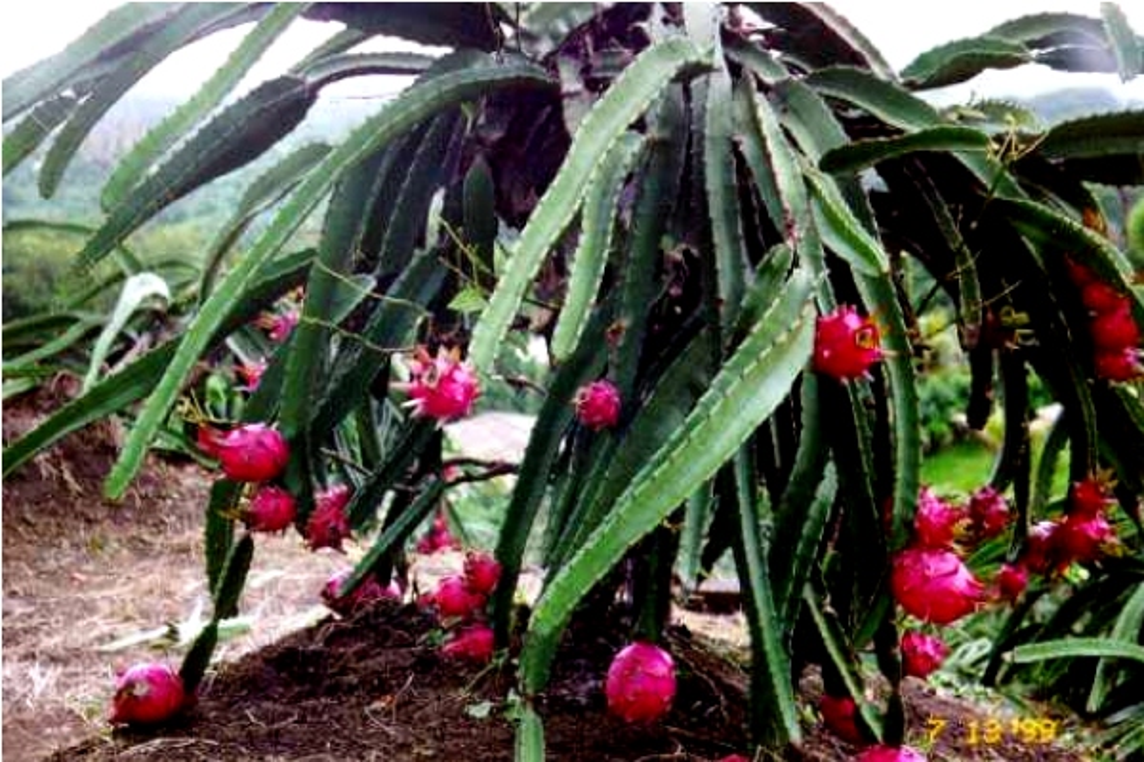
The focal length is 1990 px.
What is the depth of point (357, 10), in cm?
280.4
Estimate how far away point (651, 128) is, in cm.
258.1
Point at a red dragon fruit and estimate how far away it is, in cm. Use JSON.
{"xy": [935, 585], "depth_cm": 225.1}
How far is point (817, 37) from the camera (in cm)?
280.2
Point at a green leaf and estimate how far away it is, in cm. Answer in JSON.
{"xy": [292, 218], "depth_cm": 246.9}
